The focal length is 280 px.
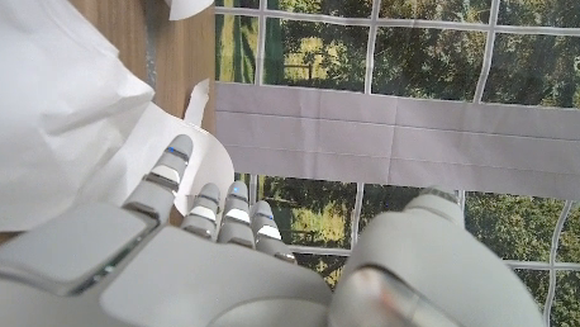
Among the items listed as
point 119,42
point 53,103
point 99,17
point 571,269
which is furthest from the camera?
point 571,269

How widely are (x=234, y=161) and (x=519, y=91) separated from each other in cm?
52.1

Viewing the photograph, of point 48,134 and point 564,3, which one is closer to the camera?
point 48,134

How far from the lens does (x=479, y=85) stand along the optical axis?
516 millimetres

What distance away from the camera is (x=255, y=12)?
0.515 metres

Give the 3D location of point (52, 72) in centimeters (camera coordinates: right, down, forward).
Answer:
(-8.0, -2.8, 9.4)

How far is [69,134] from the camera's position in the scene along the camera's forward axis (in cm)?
11.1

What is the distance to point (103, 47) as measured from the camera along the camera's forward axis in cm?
11.0

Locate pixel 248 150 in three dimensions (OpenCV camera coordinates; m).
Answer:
(-0.077, -0.022, 0.521)

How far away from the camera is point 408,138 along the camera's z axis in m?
0.533

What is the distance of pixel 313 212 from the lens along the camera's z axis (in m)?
0.531

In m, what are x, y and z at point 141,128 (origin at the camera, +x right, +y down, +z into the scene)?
(-0.120, -0.025, 0.226)

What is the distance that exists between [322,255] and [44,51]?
19.75 inches

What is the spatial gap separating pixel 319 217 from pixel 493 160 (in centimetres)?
34.0

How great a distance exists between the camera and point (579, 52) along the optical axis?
19.44 inches

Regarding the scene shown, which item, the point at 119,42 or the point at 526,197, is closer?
the point at 119,42

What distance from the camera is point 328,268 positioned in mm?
532

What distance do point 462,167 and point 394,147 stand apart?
13.8cm

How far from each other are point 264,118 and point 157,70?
0.263 m

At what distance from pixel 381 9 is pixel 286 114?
0.237m

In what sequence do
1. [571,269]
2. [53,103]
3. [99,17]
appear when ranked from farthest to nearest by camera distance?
[571,269] → [99,17] → [53,103]

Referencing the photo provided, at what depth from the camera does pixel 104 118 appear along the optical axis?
13.2 cm

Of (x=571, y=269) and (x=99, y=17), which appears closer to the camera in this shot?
(x=99, y=17)
